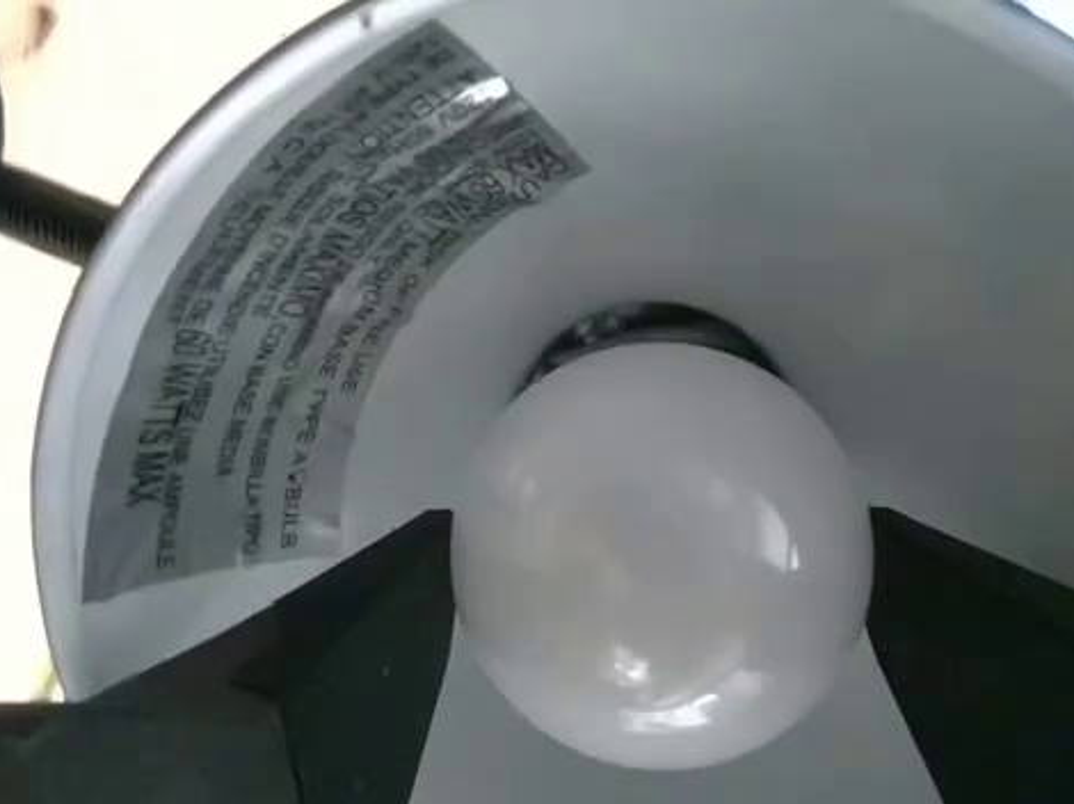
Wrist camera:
- I'd like to know the width of the lightbulb near 659,560. Answer in a sentence.
- The width across the lightbulb near 659,560 works out to 53 mm.
- How far off is the lamp shade near 236,368 from the lightbulb near 659,560? Answer in a sentence.
- Taking depth into account, the lightbulb near 659,560 and the lamp shade near 236,368 are 56 mm apart.
- For this image, determine the depth of the lamp shade near 236,368. Answer in a sentence.
- From the viewpoint of this photo, the lamp shade near 236,368 is 88 mm away.
